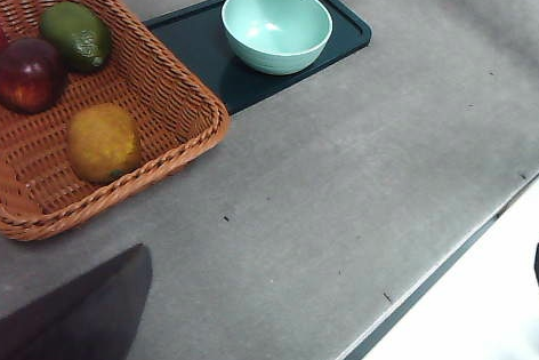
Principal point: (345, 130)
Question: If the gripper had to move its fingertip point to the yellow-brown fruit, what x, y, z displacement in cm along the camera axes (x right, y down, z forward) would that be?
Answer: (-19.9, -1.8, 30.3)

